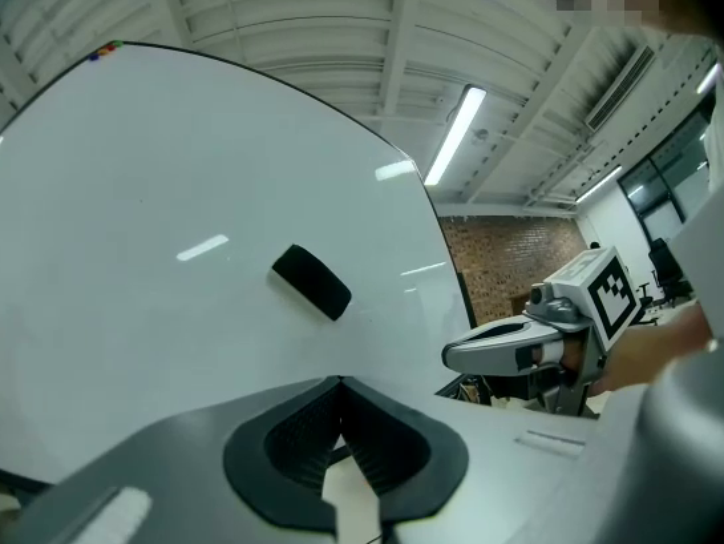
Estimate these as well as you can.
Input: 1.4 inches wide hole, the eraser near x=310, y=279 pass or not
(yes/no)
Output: no
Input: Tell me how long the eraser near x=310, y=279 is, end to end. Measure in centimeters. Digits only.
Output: 12.1
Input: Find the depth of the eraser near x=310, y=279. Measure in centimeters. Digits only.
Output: 27.7
